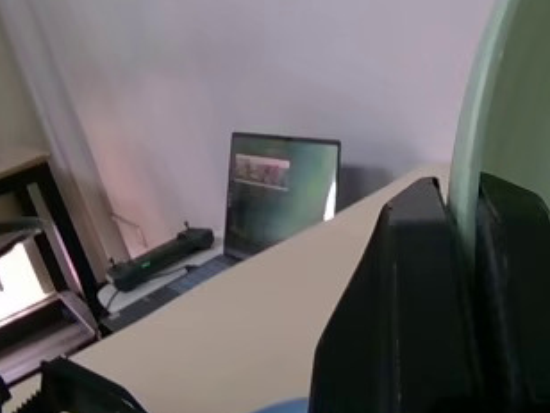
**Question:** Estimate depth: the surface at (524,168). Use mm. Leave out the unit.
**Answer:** 108

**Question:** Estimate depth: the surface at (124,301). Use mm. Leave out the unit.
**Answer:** 1140

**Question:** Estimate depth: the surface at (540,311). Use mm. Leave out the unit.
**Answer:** 66

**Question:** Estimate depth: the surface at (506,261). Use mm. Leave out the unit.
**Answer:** 71

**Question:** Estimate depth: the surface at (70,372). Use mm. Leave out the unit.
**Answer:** 325

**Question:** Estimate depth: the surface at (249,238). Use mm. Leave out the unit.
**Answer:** 1105

